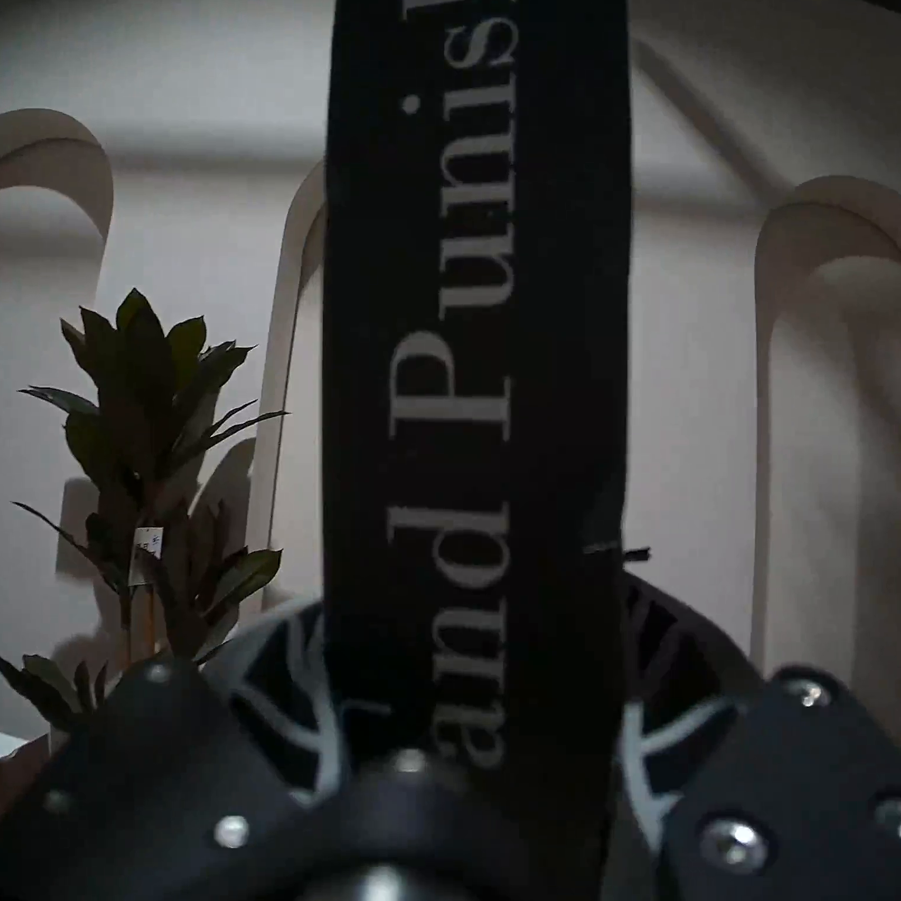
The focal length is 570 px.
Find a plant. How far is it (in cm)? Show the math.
Position in the image: (144, 434)
Endpoints: (62, 323), (248, 594)
Apparent span = sqrt((248 - 62)**2 + (594 - 323)**2) = 329 px
Real span ~ 71.6 cm
Depth = focal length * real span / apparent span = 570 * 71.6 / 329 = 124.0 cm
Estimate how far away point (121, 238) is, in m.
1.43
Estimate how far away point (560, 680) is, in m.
0.08
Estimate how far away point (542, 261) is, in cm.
7.6
